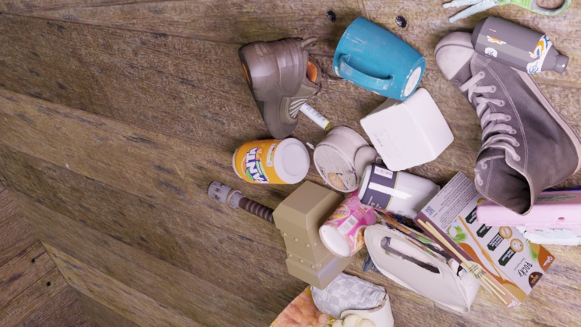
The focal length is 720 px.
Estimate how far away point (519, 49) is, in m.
0.79
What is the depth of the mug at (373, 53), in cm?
93.9
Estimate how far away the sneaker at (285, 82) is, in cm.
108.2
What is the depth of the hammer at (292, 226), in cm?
138.2
